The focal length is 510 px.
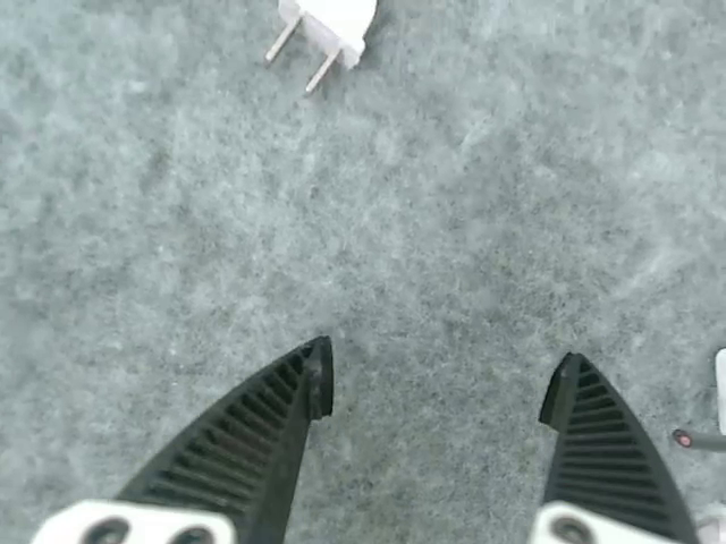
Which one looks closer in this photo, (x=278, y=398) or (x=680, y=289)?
(x=278, y=398)

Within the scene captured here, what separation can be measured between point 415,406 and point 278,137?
0.269 ft

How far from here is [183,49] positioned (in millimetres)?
132

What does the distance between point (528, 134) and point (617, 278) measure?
0.053 meters

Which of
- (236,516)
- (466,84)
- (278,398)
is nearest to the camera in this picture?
(236,516)

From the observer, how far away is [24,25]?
123 mm

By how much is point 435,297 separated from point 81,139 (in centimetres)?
9.9

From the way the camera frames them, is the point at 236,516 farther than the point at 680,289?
No

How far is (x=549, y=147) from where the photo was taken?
15.8 cm

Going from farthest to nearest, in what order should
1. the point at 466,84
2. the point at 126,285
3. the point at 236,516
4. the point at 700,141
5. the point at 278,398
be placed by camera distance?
the point at 700,141 → the point at 466,84 → the point at 126,285 → the point at 278,398 → the point at 236,516

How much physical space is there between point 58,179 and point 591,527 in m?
0.131

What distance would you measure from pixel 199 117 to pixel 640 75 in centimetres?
14.0

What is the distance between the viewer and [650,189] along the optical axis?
0.167 m

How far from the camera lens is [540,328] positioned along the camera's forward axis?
0.153 meters

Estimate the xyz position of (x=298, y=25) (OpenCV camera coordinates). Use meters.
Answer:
(-0.020, -0.066, 0.137)

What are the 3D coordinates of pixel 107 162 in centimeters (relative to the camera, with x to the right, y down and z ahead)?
(-6.5, -2.7, 12.5)

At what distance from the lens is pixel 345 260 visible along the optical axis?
0.139m

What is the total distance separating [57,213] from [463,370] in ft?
0.366

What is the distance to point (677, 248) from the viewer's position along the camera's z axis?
0.168m

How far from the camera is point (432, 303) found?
0.145 metres

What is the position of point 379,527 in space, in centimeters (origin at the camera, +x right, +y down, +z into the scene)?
(0.1, 6.8, 13.7)

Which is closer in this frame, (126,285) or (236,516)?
(236,516)

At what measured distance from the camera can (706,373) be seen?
0.548ft
